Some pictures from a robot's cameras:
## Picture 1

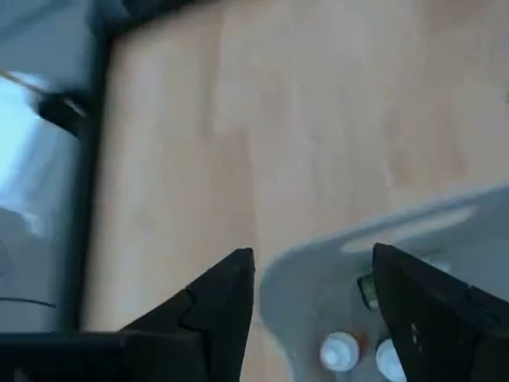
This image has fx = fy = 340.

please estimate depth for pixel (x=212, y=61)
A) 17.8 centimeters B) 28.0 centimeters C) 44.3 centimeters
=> B)
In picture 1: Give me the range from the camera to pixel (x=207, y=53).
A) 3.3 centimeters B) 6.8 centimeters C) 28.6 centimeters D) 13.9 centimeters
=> C)
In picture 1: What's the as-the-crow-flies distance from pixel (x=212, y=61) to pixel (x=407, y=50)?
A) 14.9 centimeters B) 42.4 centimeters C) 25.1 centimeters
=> A)
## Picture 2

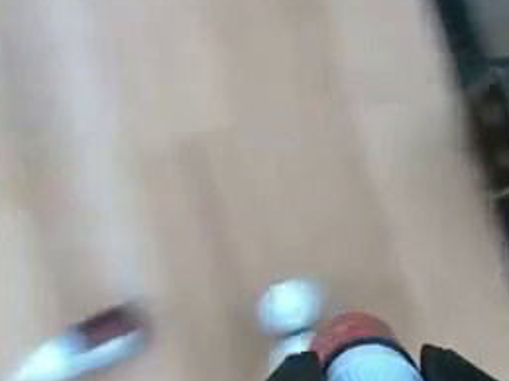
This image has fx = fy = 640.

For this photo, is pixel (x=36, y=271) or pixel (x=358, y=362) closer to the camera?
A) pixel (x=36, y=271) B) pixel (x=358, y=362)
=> B)
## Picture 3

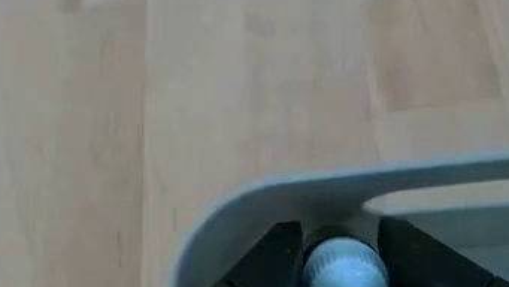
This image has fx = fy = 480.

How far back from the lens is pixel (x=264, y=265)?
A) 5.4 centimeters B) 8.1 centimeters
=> B)
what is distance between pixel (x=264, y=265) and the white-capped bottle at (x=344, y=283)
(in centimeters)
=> 1.5 centimeters.
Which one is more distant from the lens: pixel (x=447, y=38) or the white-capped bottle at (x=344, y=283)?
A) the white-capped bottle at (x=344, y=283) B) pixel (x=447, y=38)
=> B)
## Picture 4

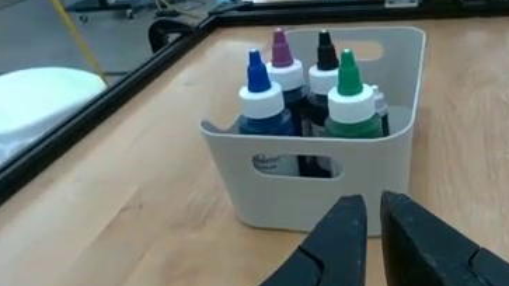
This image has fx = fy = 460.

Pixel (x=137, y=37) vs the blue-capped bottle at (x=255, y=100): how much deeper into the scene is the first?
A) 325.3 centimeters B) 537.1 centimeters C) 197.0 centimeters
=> A)
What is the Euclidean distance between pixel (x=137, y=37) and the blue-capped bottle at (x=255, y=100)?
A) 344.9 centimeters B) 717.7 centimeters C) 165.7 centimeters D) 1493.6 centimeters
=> A)
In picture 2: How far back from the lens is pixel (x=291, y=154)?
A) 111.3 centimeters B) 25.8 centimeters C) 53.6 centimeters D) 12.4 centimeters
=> B)
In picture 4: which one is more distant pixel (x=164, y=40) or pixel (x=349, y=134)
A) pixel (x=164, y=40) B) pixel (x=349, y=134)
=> A)
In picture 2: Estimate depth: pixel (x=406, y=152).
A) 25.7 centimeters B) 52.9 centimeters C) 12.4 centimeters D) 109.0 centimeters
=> A)
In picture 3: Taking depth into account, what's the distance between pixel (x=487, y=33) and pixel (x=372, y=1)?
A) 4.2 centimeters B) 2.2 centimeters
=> A)
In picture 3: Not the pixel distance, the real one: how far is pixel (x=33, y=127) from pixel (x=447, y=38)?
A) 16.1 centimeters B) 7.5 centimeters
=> A)
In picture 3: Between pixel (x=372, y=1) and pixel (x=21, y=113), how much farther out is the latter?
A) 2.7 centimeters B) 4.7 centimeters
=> A)
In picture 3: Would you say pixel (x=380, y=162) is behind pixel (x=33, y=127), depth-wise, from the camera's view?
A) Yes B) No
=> B)
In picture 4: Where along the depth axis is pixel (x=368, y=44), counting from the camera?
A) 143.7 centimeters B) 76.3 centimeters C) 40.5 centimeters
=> C)
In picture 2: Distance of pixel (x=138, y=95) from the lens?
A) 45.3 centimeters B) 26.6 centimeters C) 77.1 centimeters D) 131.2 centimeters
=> B)
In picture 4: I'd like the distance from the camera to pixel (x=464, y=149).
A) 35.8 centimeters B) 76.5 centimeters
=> A)
